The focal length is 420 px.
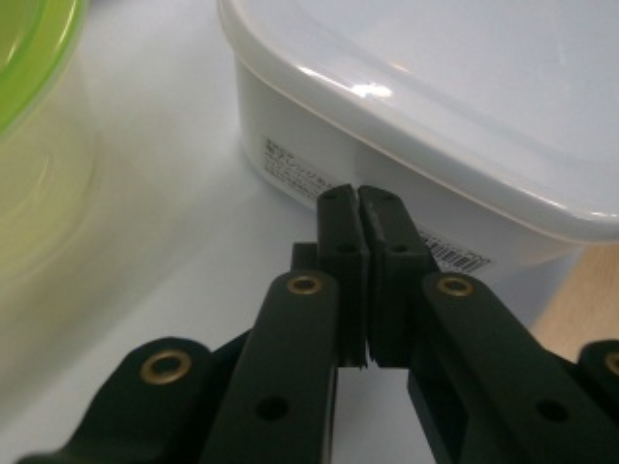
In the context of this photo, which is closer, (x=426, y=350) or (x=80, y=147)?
(x=426, y=350)

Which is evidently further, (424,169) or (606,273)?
(606,273)

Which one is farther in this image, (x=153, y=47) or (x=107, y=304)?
(x=153, y=47)

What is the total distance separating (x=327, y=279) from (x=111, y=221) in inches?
3.34

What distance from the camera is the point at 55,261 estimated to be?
12.5 centimetres

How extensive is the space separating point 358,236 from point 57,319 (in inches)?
3.51

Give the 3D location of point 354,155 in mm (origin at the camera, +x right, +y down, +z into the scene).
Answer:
(11, -18, 99)

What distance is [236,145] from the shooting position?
0.148 metres

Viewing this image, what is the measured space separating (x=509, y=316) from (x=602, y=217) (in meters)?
0.033

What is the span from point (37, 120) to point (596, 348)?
165mm

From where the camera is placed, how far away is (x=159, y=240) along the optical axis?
0.132 meters

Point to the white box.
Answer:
[500, 87]

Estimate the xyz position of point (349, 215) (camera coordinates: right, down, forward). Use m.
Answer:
(0.009, -0.004, 0.098)

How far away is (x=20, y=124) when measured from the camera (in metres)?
0.140

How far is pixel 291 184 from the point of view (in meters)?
0.133

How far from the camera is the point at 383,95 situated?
8.2 cm

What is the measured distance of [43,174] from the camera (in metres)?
0.135

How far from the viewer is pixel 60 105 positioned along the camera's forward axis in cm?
14.5
